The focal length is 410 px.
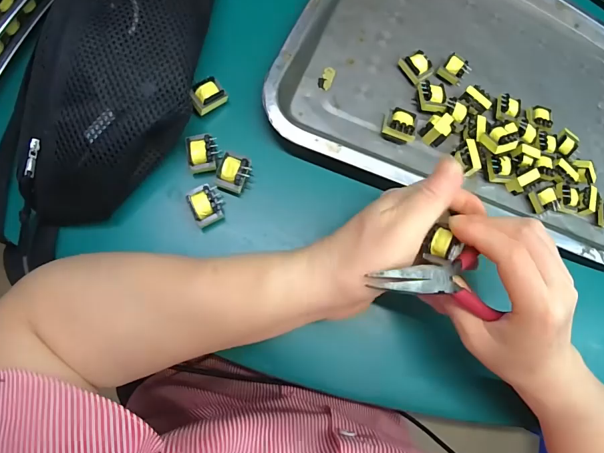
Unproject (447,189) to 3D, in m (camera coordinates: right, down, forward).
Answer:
(0.075, -0.019, 0.202)

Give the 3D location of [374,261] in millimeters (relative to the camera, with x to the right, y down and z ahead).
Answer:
(35, 17, 199)

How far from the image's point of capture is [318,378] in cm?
27.2

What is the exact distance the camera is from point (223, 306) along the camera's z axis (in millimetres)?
208

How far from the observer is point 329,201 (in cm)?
29.7

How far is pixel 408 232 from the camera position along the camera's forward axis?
0.20m

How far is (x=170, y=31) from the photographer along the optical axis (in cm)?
23.6

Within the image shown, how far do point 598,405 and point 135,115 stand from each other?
35.2 centimetres

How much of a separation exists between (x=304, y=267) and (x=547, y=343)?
137 millimetres

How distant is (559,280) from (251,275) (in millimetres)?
165

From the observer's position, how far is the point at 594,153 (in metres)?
0.33

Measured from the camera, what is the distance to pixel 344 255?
0.664 ft

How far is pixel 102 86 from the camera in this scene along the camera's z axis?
222 millimetres

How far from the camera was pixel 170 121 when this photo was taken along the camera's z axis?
255mm

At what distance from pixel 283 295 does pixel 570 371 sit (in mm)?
180

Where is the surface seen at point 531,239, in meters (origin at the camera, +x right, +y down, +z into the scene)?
(0.124, 0.010, 0.200)
